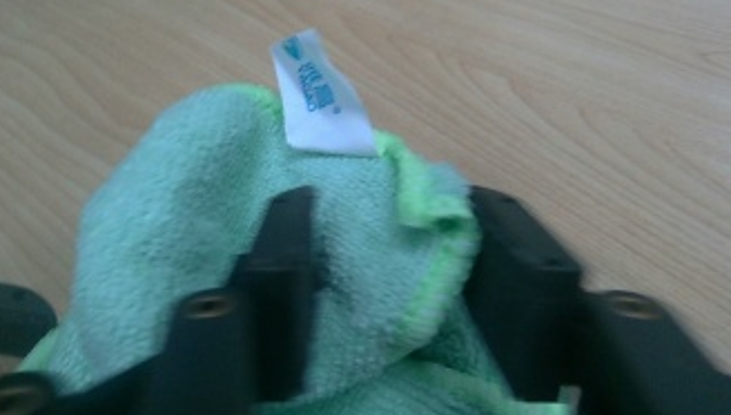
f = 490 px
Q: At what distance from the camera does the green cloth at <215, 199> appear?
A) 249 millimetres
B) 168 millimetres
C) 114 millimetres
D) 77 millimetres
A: C
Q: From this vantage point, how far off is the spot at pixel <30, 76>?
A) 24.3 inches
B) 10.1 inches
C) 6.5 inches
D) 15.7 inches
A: B
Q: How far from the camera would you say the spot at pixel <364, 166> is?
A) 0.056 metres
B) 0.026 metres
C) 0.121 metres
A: C
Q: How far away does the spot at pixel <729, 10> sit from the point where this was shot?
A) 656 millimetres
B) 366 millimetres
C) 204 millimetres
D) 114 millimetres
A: C
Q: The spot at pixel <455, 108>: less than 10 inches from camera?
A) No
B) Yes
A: B
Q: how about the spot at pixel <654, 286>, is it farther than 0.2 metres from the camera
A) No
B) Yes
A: A
